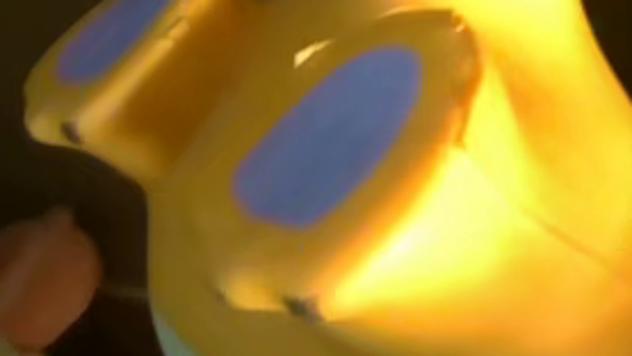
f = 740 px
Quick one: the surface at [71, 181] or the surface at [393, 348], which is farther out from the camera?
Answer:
The surface at [71, 181].
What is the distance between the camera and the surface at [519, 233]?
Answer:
6.9 cm.
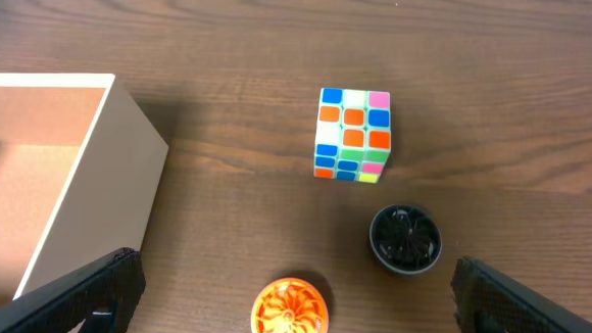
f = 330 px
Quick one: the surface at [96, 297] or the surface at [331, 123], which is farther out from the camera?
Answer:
The surface at [331, 123].
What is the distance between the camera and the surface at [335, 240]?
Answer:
26.8 cm.
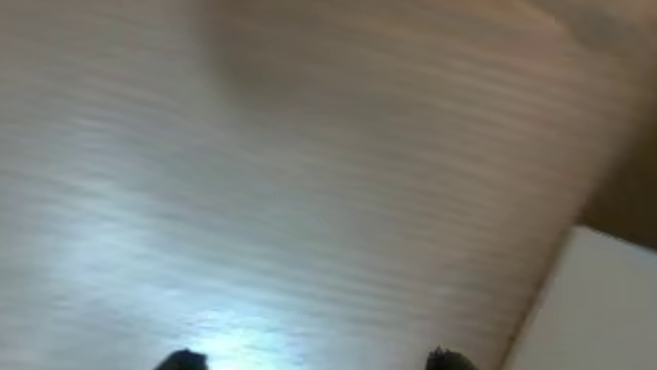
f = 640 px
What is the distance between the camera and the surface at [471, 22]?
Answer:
17.8 cm.
